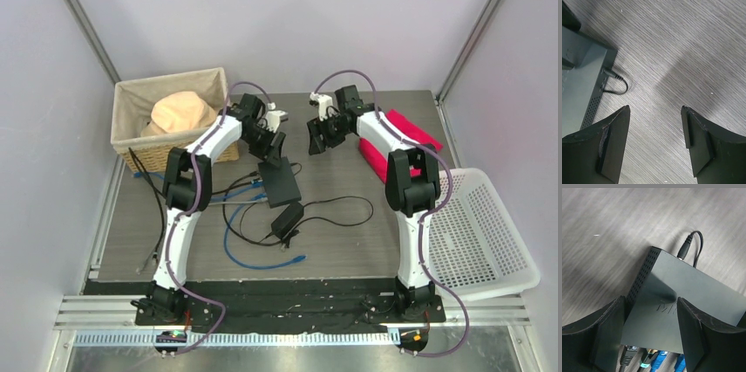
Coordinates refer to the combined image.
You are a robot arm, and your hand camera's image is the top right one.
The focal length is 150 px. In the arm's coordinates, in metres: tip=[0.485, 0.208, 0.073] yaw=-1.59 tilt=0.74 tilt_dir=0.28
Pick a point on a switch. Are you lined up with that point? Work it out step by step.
Switch: at (566, 88)
Where the gripper would land if lowered vertically: (666, 98)
Gap right in the picture ≈ -0.138 m
Gap up in the picture ≈ 0.011 m
Picture right, in the arm's axes = (cos(yaw), sin(yaw)) = (cos(-1.59), sin(-1.59)) = (-0.019, -1.000)
Picture up, in the arm's axes = (-sin(yaw), cos(yaw)) = (1.000, -0.019)
Move = gap right × picture right + gap up × picture up = -0.138 × (-0.019, -1.000) + 0.011 × (1.000, -0.019) = (0.014, 0.138) m
Target = tip + move = (0.485, 0.208) + (0.014, 0.138) = (0.499, 0.346) m
Distance to move = √(0.014² + 0.138²) = 0.139 m
Lined up (within 0.02 m)? 0.139 ≥ 0.02, so no
